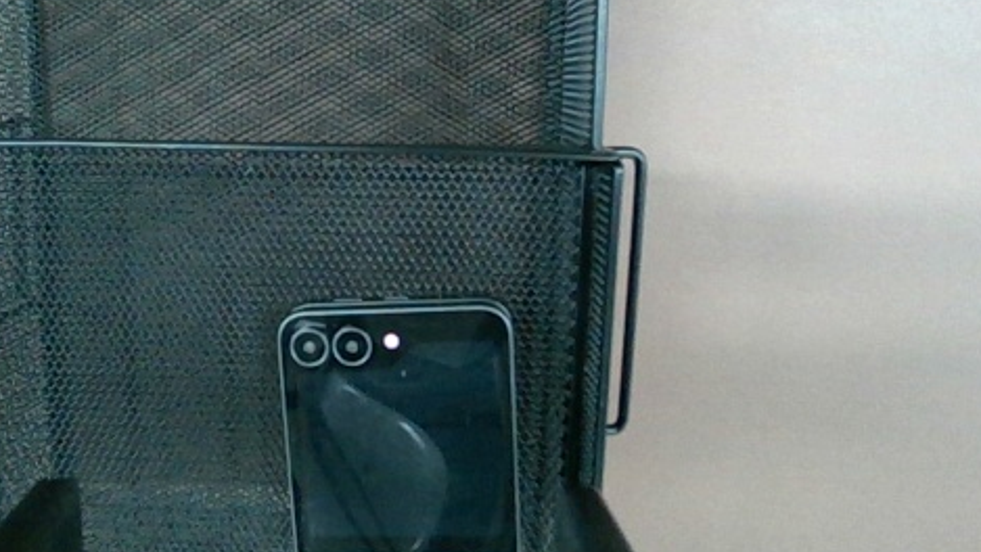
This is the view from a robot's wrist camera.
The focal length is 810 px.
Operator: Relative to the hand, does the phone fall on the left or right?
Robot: Right
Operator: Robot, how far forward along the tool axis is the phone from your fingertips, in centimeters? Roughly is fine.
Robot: 8 cm
